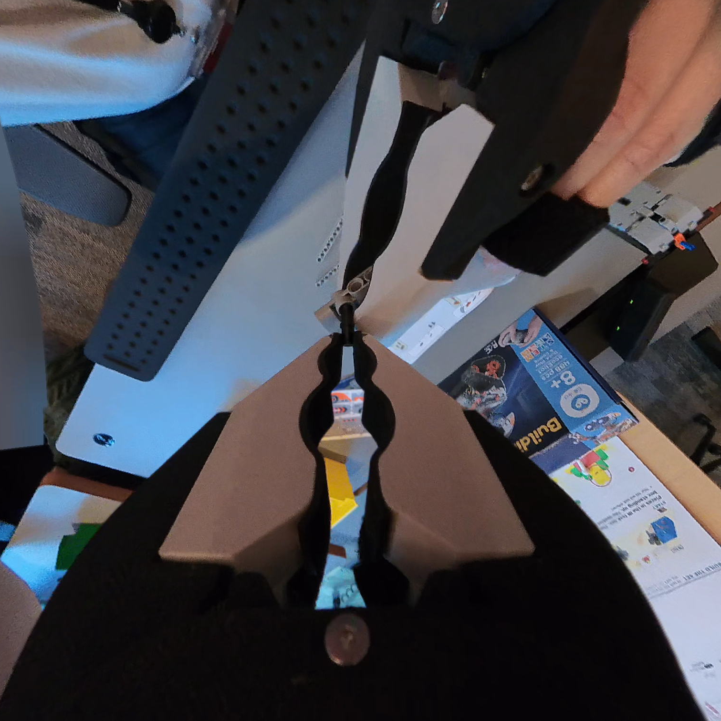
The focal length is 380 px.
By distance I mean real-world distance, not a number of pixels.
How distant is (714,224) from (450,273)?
684 millimetres

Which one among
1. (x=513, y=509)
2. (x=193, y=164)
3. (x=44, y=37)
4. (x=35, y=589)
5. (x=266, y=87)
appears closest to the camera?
(x=513, y=509)

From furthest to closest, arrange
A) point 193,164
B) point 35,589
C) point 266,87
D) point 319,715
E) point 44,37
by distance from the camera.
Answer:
point 35,589 > point 193,164 > point 266,87 > point 44,37 > point 319,715

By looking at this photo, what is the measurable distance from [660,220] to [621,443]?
0.924 ft

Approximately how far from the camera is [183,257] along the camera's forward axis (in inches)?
18.82

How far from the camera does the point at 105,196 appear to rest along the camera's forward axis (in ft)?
1.730

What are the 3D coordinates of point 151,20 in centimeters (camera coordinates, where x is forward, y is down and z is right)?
(33.4, -28.9, -17.8)

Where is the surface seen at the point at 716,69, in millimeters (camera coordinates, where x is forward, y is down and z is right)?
(90, -65, 80)

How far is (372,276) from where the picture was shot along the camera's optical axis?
13.4cm

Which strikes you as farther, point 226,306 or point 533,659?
point 226,306

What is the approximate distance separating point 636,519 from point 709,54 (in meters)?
0.569

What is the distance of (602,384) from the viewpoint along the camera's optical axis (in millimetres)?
472

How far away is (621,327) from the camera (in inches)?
25.66

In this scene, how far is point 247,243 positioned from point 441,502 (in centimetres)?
49.1

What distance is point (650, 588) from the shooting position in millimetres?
480

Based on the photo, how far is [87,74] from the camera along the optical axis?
1.112 ft

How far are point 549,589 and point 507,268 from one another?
0.112 meters

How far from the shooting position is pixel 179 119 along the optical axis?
501 mm

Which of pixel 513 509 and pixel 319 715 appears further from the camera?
pixel 513 509

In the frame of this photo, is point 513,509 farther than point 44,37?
No

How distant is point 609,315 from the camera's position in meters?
0.651

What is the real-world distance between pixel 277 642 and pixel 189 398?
26.20 inches

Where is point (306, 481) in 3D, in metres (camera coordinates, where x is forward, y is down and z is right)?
(0.077, 0.025, -0.011)
